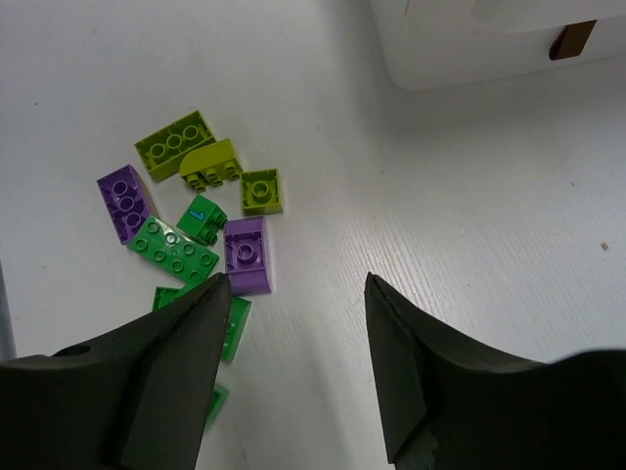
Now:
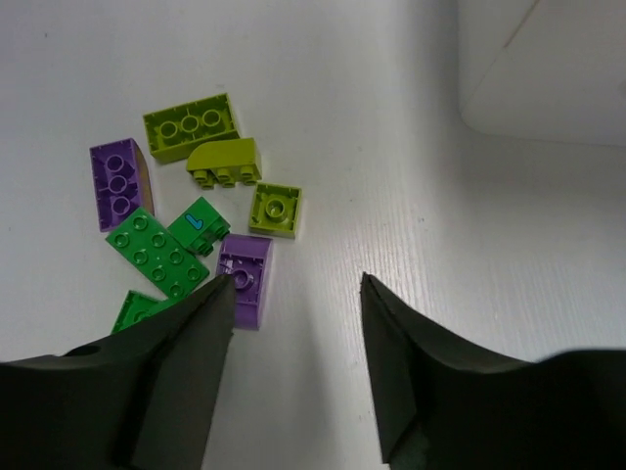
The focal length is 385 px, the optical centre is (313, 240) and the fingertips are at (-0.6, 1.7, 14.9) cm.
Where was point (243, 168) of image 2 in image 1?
[226, 164]
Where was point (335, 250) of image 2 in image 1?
[318, 213]
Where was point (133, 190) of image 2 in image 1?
[140, 205]
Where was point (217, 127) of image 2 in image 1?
[197, 139]
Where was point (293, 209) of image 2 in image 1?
[275, 186]
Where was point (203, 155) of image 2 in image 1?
[191, 161]
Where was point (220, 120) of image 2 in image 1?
[198, 133]
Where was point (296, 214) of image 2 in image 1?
[279, 190]
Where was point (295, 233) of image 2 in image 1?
[282, 206]
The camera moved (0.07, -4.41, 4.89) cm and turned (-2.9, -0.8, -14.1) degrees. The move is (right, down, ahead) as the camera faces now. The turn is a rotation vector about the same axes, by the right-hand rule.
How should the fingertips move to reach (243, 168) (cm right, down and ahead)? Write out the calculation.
Match in image 1: (226, 164)
Lens distortion: small
Without the rotation = (226, 164) rotated by (2.9, 0.8, 14.1) degrees = (254, 125)
Disparity in y = 125 − 168 = -43 px
Pixels from centre = 125 − 240 = -115 px
Depth = (focal length × move down − pixels from centre × move ahead) / disparity = (385 × (-4.41) − (-115) × 4.89) / (-43) = (-1697.85 − (-562.35)) / (-43) = -1135.5 / (-43) = 26.4 cm
Right of the camera = (x − centre x) × depth / focal length = (243 − 313) × 26.4 / 385 = -4.8 cm
Down from the camera = (y − centre y) × depth / focal length = (168 − 240) × 26.4 / 385 = -4.9 cm
Offset = (right, down, depth) − fingertips = (-4.8, -4.9, 26.4) − (-0.6, 1.7, 14.9) = (-4.2, -6.6, 11.5) cm
Between the fingers? no
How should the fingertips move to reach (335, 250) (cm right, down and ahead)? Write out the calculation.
Match in image 1: (318, 213)
Lens distortion: small
Without the rotation = (318, 213) rotated by (2.9, 0.8, 14.1) degrees = (332, 196)
Disparity in y = 196 − 250 = -54 px
Pixels from centre = 196 − 240 = -44 px
Depth = (focal length × move down − pixels from centre × move ahead) / disparity = (385 × (-4.41) − (-44) × 4.89) / (-54) = (-1697.85 − (-215.16)) / (-54) = -1482.69 / (-54) = 27.5 cm
Right of the camera = (x − centre x) × depth / focal length = (335 − 313) × 27.5 / 385 = 1.6 cm
Down from the camera = (y − centre y) × depth / focal length = (250 − 240) × 27.5 / 385 = 0.7 cm
Offset = (right, down, depth) − fingertips = (1.6, 0.7, 27.5) − (-0.6, 1.7, 14.9) = (2.2, -1.0, 12.6) cm
Between the fingers? no
